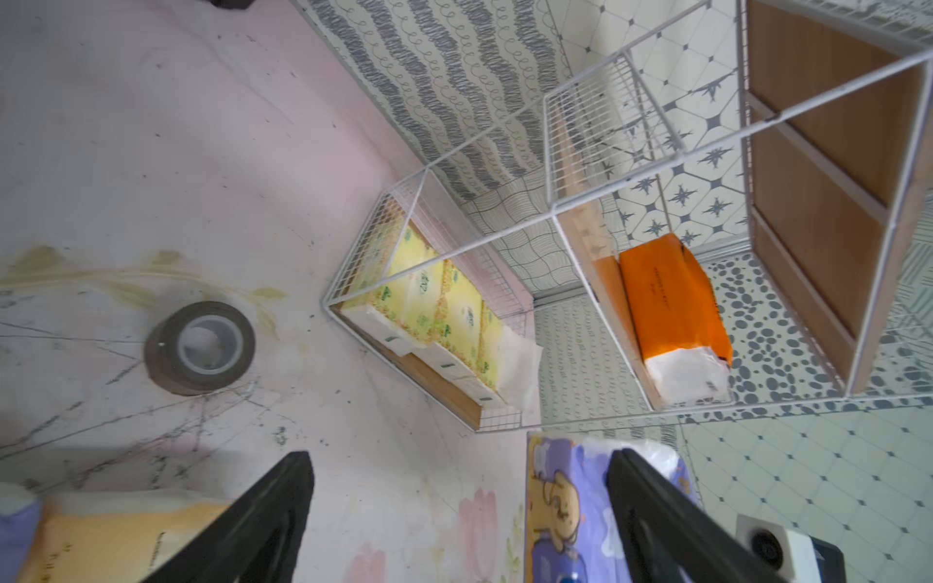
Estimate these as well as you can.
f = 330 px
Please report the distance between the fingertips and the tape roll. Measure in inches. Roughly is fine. 8
